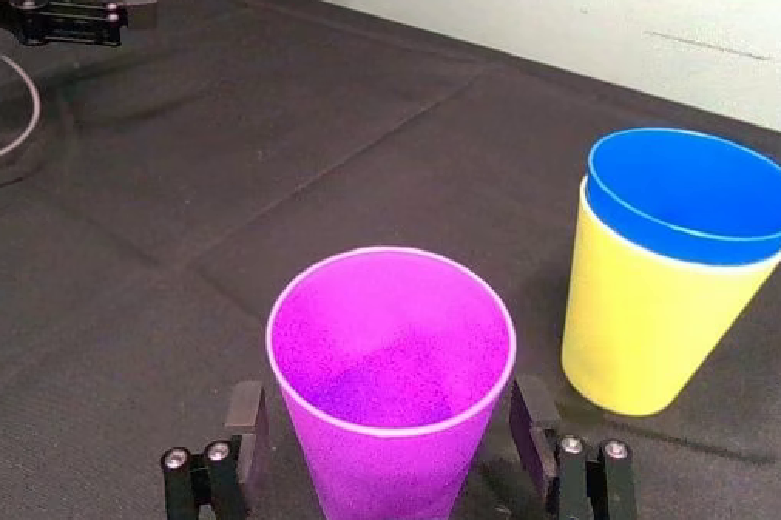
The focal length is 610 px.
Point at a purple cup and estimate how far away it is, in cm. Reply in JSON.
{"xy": [391, 343], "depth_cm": 20.1}
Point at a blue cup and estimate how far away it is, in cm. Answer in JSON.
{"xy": [692, 196], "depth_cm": 21.7}
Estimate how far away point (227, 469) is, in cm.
14.8
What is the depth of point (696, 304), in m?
0.180
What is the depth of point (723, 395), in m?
0.235
